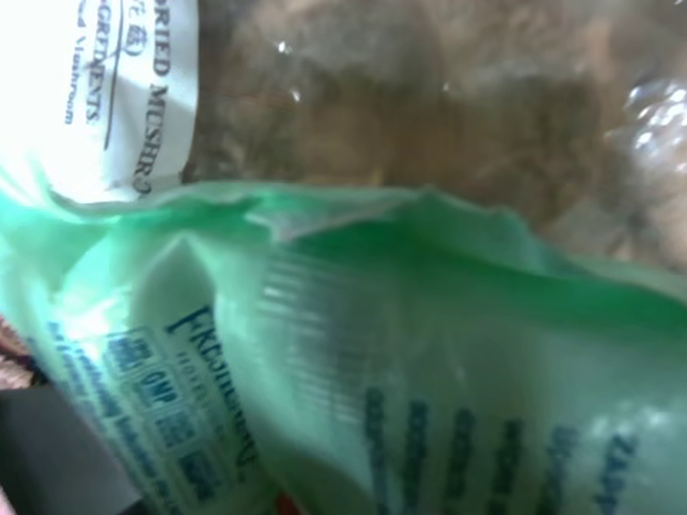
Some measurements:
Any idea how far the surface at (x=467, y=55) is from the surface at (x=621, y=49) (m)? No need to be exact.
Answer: ~0.02 m
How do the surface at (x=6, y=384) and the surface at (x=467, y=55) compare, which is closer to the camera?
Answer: the surface at (x=467, y=55)
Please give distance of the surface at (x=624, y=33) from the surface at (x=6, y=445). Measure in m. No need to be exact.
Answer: ~0.13 m
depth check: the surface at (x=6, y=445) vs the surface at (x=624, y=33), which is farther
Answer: the surface at (x=6, y=445)
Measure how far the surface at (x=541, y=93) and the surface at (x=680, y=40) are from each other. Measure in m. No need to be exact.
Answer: ~0.02 m
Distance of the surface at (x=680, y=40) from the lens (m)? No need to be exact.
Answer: ~0.06 m
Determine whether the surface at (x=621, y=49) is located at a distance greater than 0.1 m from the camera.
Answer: no
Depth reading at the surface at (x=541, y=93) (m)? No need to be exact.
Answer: ~0.06 m
